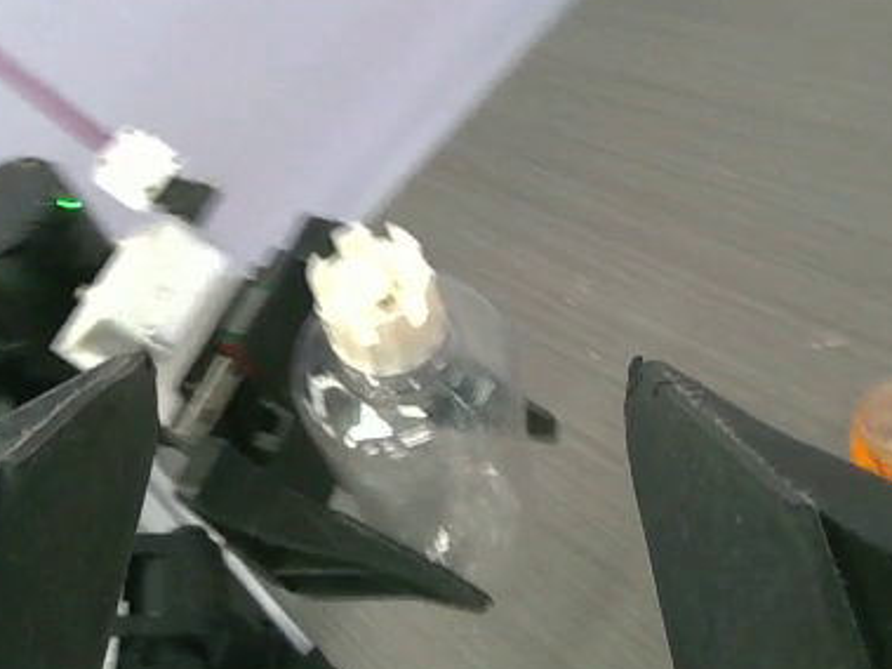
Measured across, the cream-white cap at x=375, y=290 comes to 1.2 in.
